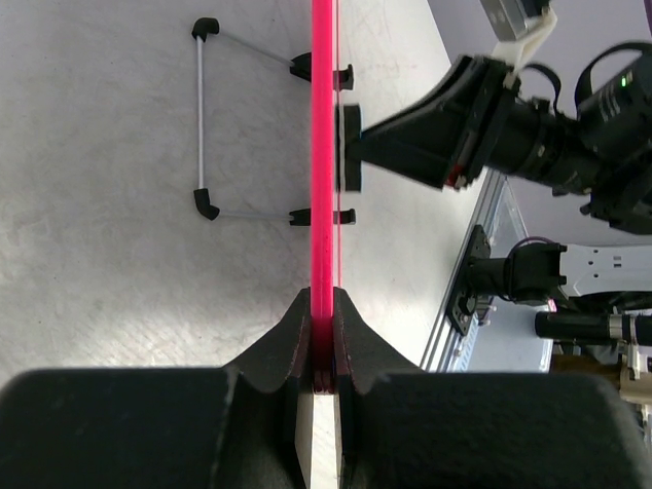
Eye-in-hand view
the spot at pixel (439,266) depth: 24 inches
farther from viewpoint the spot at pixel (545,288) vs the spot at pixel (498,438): the spot at pixel (545,288)
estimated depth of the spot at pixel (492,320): 29 inches
